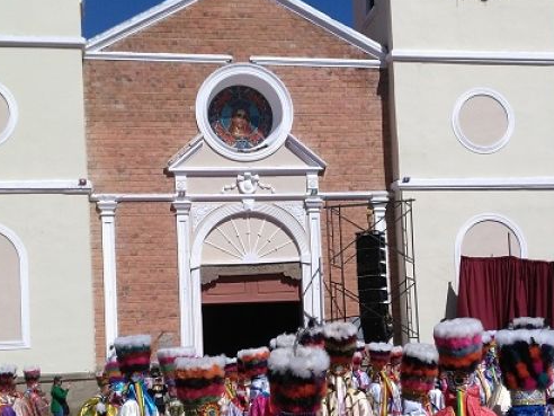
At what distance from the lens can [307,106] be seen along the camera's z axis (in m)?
23.2

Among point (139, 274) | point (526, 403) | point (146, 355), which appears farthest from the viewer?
point (139, 274)

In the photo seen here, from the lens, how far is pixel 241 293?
22371mm

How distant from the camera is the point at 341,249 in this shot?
22.7m

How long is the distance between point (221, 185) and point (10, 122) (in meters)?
4.75

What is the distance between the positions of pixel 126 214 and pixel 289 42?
568cm

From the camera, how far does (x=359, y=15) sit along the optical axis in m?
26.3

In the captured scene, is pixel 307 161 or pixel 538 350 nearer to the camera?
pixel 538 350

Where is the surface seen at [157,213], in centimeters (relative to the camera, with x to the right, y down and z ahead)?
(-269, 15, 2210)

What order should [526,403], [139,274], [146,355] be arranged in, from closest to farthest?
[526,403] → [146,355] → [139,274]

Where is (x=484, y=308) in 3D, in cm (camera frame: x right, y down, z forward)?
(463, 223, 2118)

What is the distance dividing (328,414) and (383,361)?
326 centimetres

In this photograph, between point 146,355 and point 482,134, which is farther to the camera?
point 482,134

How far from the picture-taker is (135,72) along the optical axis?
74.0ft

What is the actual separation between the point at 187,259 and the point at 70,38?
5.44m

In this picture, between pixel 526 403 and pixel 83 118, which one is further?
pixel 83 118

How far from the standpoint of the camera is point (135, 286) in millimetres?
21675

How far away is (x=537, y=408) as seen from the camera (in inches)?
221

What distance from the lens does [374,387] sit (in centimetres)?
1174

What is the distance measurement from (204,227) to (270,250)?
165cm

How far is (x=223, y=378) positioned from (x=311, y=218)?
16.9m

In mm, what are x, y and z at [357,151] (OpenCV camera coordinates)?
(1943, -1333, 23206)

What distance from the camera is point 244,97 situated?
75.9 feet
